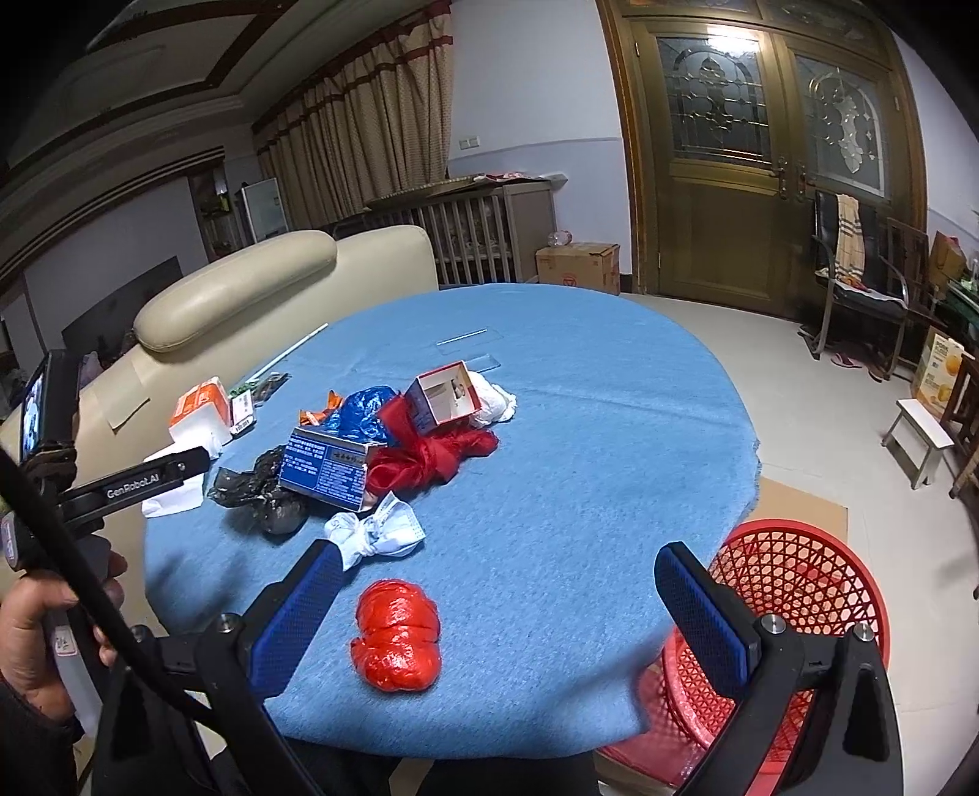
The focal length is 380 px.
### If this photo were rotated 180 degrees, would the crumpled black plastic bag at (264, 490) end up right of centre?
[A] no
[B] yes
B

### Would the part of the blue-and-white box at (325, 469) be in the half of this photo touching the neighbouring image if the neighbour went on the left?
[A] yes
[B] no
A

